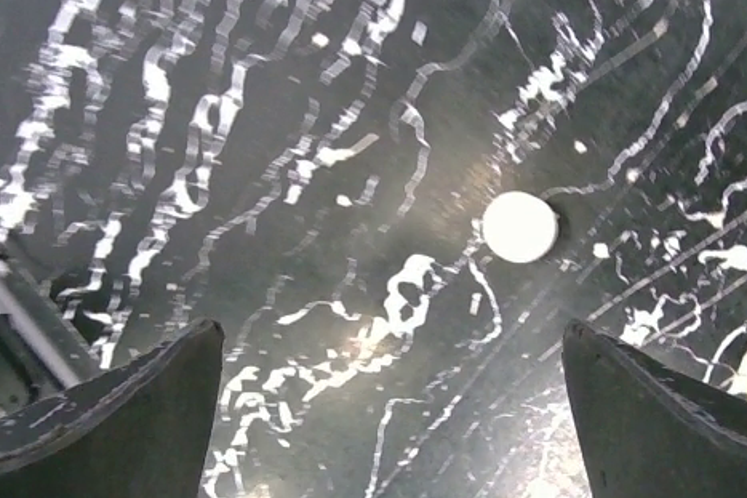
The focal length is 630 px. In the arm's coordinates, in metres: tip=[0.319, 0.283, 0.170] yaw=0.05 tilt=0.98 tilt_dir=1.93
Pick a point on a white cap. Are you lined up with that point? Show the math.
White cap: pixel (519, 221)
Spot straight below the gripper: (542, 309)
Offset right in the picture ≈ -0.007 m
Offset up in the picture ≈ 0.041 m
Picture right, in the arm's axes = (cos(yaw), sin(yaw)) = (cos(0.05), sin(0.05)) = (0.999, 0.050)
Picture up, in the arm's axes = (-sin(yaw), cos(yaw)) = (-0.050, 0.999)
Move = offset right · picture right + offset up · picture up = -0.007 · (0.999, 0.050) + 0.041 · (-0.050, 0.999) = (-0.009, 0.041) m
Target = tip + move = (0.319, 0.283) + (-0.009, 0.041) = (0.310, 0.324) m
Distance to move = √((-0.009)² + 0.041²) = 0.042 m
Lined up (within 0.02 m)? 0.042 ≥ 0.02, so no
